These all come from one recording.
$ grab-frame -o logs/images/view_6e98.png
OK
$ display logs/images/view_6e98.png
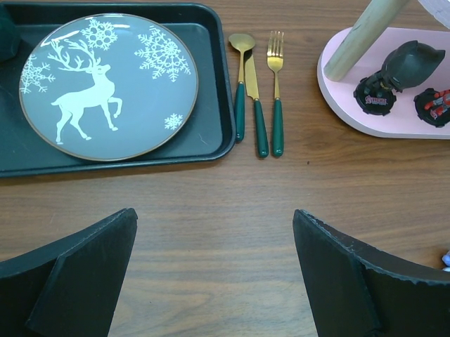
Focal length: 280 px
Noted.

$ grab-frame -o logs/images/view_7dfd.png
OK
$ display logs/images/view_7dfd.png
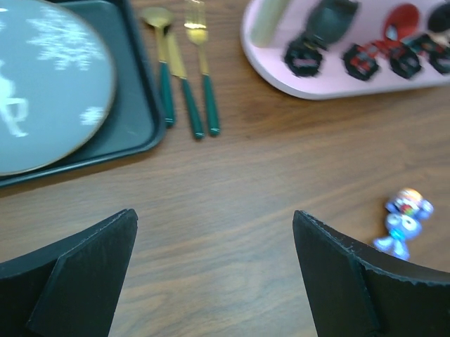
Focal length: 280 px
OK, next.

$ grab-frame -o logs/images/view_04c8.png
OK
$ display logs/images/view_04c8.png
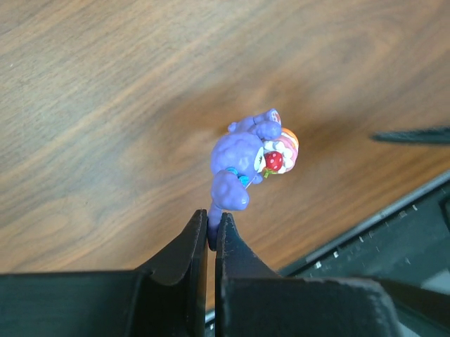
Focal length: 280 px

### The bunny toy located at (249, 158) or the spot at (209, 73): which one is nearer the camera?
That's the bunny toy located at (249, 158).

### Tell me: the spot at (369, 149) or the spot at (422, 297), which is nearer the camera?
The spot at (422, 297) is closer.

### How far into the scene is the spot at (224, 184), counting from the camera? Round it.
The depth is 0.12 meters.

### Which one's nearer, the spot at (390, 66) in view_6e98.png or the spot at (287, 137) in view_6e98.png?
The spot at (390, 66) in view_6e98.png is closer.

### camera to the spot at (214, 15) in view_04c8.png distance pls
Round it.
Depth: 0.22 meters.

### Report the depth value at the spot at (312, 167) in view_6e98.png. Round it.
The camera is 0.36 meters from the spot at (312, 167) in view_6e98.png.

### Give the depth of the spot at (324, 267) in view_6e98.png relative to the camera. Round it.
The camera is 0.10 meters from the spot at (324, 267) in view_6e98.png.

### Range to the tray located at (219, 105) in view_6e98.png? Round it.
Looks like 0.37 meters.

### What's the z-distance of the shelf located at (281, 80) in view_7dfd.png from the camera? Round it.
0.35 meters, roughly.

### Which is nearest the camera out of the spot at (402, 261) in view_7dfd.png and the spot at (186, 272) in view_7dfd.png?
It looks like the spot at (402, 261) in view_7dfd.png is nearer.

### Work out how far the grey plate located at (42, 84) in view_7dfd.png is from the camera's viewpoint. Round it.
I'd say 0.30 meters.

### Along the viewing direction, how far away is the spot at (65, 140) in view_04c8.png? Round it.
That's 0.23 meters.

